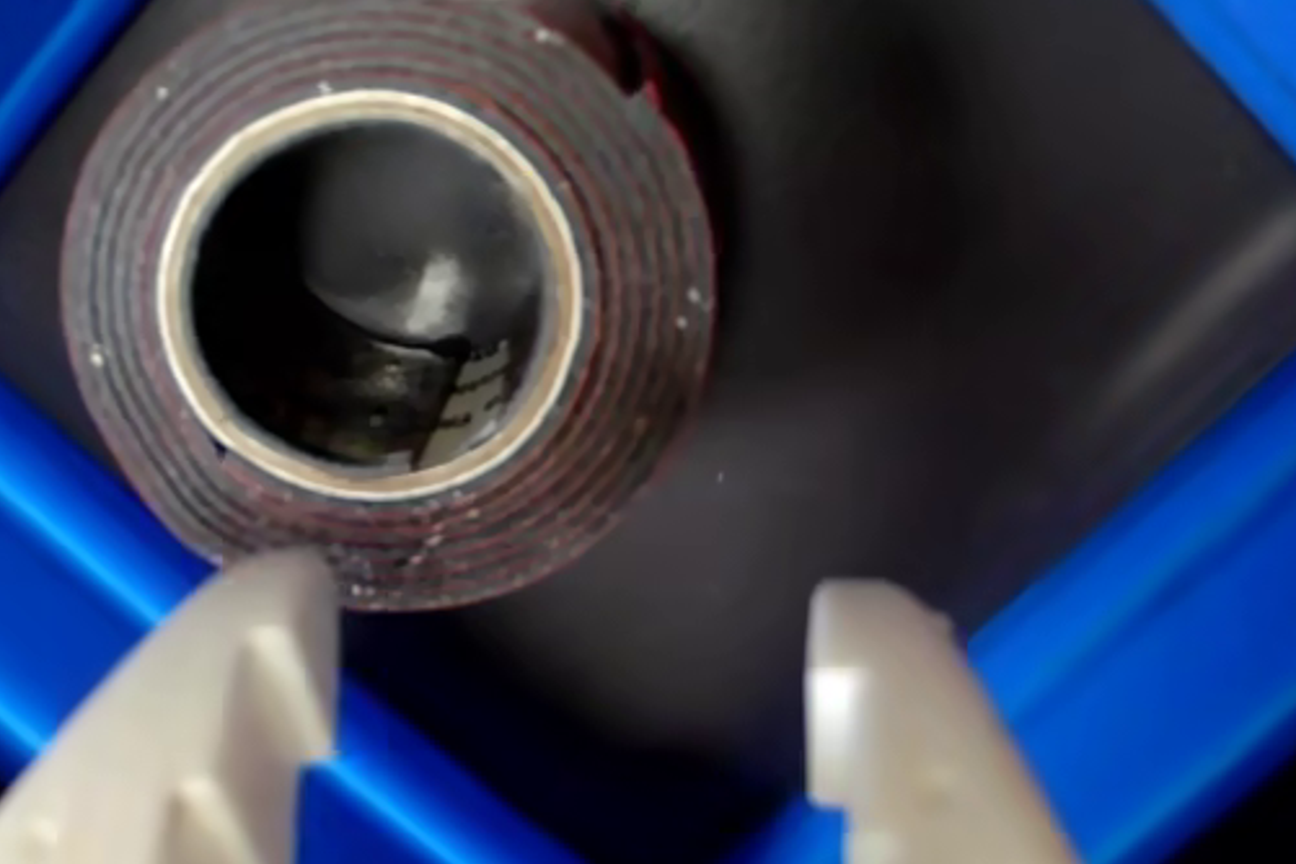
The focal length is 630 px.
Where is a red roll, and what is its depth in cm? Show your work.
Position in the image: (632, 280)
Edges: (81, 173), (695, 399)
Apparent size = √((695 - 81)² + (399 - 173)²) = 654 px
Actual size ≈ 11.5 cm
Distance from the camera = focal length × actual size / apparent size = 630 × 11.5 / 654 = 11.1 cm
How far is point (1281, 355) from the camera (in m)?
0.140
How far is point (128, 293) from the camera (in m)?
0.114
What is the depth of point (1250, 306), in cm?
13.9
